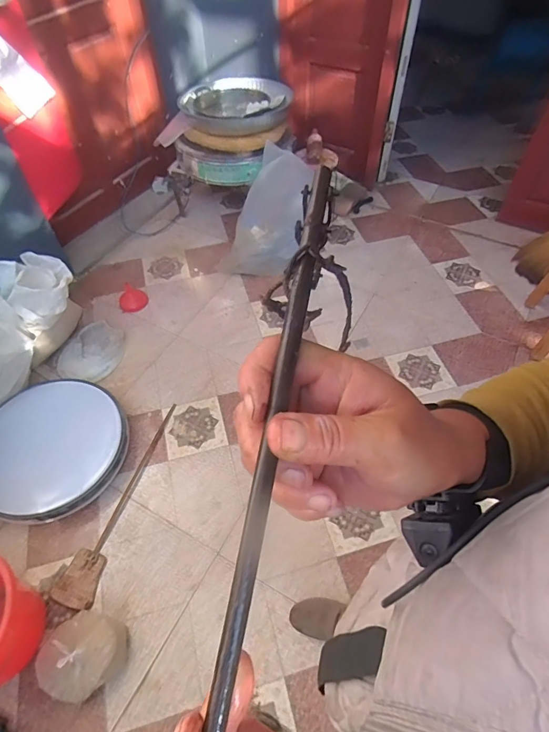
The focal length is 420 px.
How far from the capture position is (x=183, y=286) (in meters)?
1.911

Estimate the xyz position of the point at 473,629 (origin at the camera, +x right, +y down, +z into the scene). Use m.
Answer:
(0.091, 0.120, 0.192)

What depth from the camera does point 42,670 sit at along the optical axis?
0.997 metres

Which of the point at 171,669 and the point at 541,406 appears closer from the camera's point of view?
the point at 541,406

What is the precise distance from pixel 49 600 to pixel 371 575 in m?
1.119

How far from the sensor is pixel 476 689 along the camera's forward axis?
18.0 centimetres

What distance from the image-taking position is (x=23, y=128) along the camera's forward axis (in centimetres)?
167.3

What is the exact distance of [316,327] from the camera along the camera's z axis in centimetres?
173.5

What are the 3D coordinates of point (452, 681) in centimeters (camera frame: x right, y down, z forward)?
(8.0, 14.2, 18.8)

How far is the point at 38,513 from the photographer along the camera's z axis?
1216mm

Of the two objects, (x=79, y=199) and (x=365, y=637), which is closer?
(x=365, y=637)

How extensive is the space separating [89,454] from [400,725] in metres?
1.332

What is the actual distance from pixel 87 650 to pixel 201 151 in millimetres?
1883

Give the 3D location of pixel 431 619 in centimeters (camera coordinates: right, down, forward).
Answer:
(8.0, 12.8, 21.3)

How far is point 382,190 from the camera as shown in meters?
2.357

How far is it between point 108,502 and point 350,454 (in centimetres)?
131.7

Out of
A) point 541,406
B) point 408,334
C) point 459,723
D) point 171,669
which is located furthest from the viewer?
point 408,334

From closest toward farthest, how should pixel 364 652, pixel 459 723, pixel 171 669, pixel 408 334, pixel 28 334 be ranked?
pixel 459 723 < pixel 364 652 < pixel 171 669 < pixel 28 334 < pixel 408 334

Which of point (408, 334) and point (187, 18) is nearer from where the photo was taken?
point (408, 334)

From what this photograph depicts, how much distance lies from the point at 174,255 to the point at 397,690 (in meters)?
2.101

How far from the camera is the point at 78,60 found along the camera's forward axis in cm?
182.4

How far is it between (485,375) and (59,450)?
1.552 meters

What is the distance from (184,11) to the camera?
2009 millimetres
